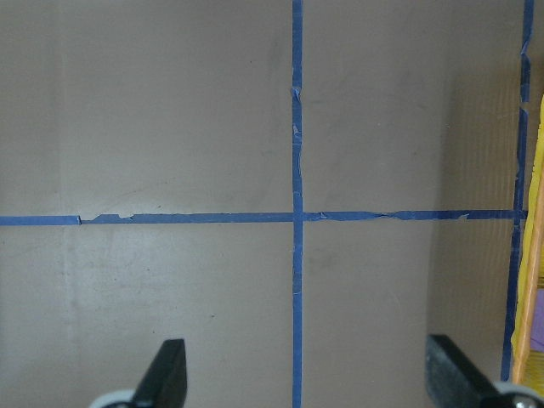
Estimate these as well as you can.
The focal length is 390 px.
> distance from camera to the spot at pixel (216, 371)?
approx. 17.2 inches
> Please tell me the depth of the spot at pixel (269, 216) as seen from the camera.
approx. 16.3 inches
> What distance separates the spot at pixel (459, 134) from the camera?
approx. 16.1 inches
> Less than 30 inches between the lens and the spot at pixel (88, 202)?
yes
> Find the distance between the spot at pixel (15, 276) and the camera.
approx. 16.5 inches
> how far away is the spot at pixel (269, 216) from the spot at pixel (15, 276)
approx. 11.0 inches
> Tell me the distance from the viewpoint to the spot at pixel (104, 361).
approx. 17.0 inches
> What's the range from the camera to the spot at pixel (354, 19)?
approx. 15.4 inches
